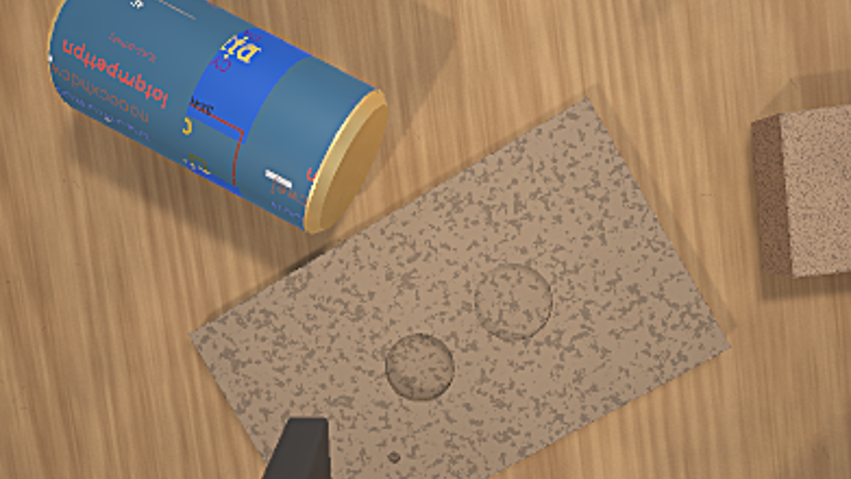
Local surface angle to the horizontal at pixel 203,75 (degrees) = 9
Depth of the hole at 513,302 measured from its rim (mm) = 3
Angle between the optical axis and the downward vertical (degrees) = 5
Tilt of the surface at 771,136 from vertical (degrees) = 1
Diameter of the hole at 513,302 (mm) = 36
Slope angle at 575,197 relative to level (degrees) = 0
